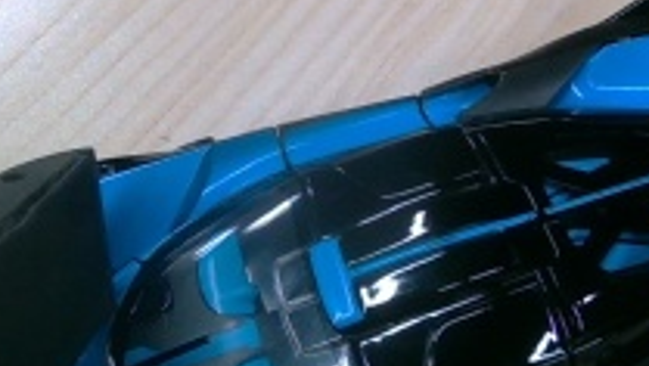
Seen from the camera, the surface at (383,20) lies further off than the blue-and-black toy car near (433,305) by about 6.3 centimetres.
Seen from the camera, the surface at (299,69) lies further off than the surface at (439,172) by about 4.9 centimetres.
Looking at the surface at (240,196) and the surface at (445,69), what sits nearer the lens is the surface at (240,196).
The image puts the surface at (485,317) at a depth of 8.6 centimetres.
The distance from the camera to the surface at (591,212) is 9.3 centimetres.
